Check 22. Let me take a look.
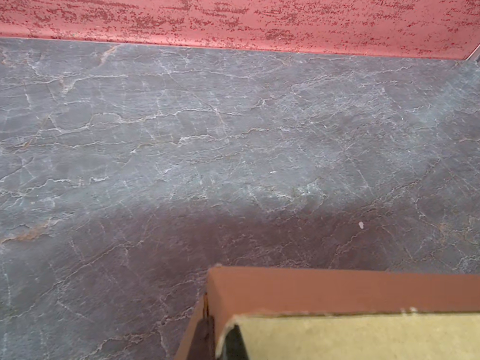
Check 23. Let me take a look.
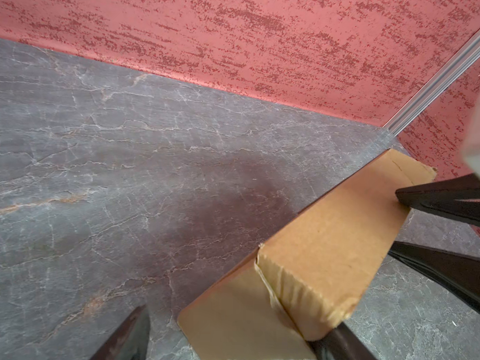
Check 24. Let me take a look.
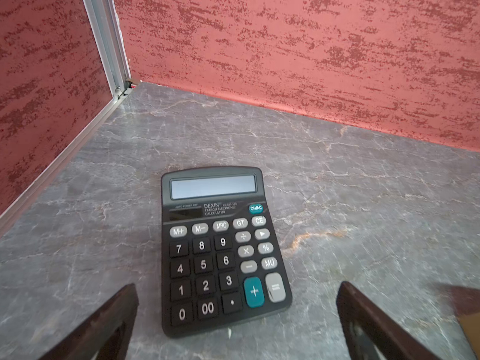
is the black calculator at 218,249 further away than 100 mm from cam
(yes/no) Yes.
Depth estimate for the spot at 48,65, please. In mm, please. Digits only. 280
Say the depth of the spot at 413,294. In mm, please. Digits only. 230
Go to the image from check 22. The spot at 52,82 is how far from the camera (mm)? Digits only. 330
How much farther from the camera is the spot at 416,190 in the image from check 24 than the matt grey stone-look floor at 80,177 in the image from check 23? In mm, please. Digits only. 99
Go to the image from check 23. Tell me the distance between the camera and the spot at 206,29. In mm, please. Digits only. 403
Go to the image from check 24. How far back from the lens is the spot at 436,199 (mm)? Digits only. 333
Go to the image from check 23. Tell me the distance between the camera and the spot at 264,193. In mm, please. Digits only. 334
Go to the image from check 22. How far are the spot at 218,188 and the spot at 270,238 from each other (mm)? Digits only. 65
